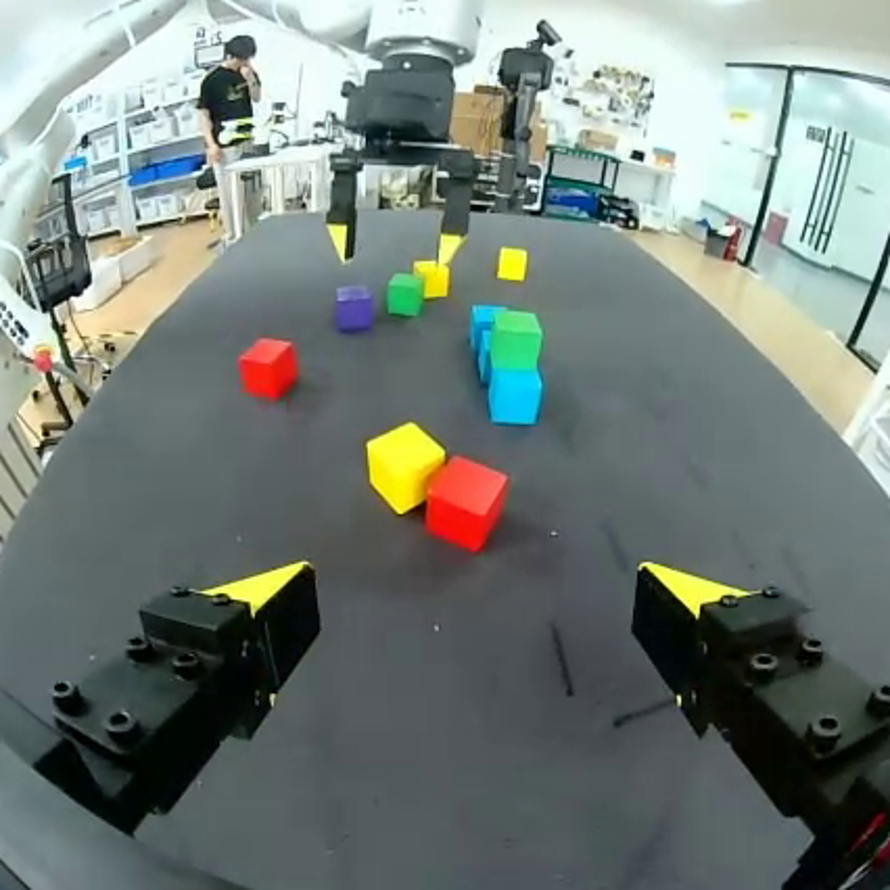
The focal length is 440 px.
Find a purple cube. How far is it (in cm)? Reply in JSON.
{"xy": [356, 310], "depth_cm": 36.1}
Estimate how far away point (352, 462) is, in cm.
25.0
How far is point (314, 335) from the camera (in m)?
0.360
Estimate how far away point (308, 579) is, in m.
0.097
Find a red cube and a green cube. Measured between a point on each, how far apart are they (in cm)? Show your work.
Red cube: at (466, 494), depth ≈ 20.3 cm
Green cube: at (517, 335), depth ≈ 27.6 cm
Difference across the image ≈ 9.1 cm
Depth difference = 27.6 - 20.3 = 7.3 cm
Straight-line distance = √(difference across the image² + depth difference²) = √(9.1² + 7.3²) = 11.7 cm
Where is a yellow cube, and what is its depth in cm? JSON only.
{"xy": [406, 456], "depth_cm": 21.6}
